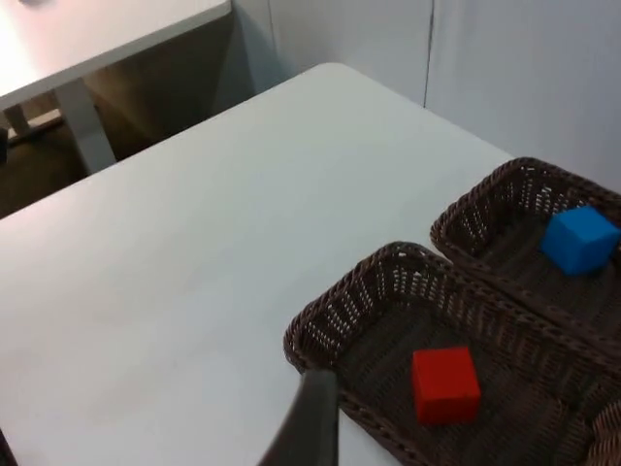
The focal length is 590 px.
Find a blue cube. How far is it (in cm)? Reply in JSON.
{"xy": [581, 240], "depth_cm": 60.7}
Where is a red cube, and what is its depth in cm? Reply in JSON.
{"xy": [445, 385], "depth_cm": 51.2}
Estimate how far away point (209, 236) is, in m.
0.756
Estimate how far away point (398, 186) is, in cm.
79.5
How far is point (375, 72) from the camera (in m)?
0.962
